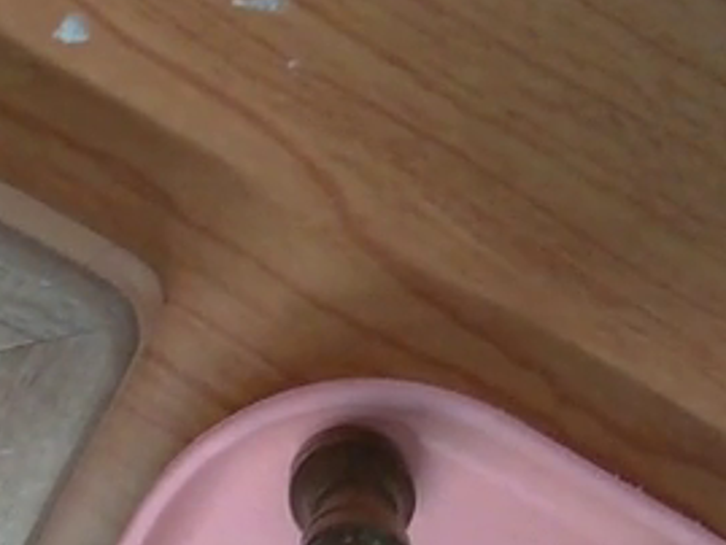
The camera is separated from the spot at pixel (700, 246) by 14.5 centimeters.
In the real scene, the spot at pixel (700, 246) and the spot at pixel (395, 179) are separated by 4.0 centimeters, point to point.
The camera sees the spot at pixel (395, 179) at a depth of 14.2 centimeters.
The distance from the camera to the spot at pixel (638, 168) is 14.3 centimeters.
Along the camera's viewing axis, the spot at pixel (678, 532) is 13.5 centimeters out.
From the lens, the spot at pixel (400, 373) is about 14.6 centimeters away.
